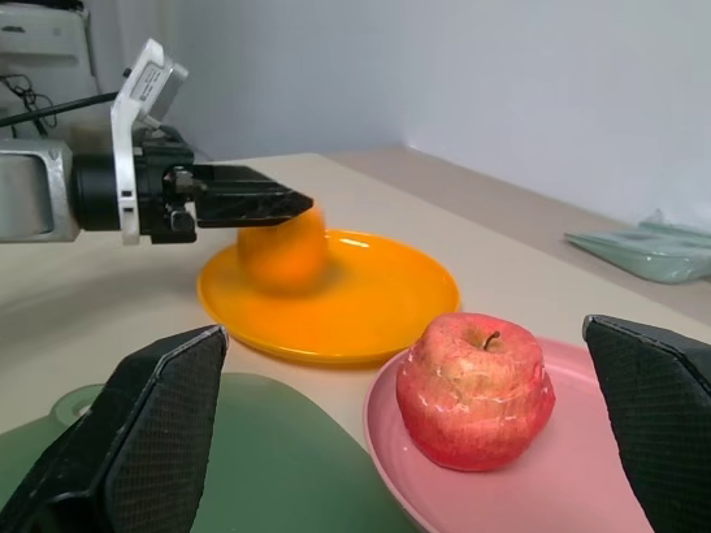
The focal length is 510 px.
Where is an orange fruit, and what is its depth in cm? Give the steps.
Position in the image: (282, 254)
Edge pixels: (243, 271), (329, 242)
Size in pixels = √((329 − 243)² + (271 − 242)²) = 91 px
Real size ≈ 7.1 cm
Distance from the camera = focal length × real size ÷ size in pixels = 510 × 7.1 ÷ 91 = 39.8 cm
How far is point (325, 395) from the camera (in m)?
0.311
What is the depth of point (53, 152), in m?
0.290
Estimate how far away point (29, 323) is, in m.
0.351
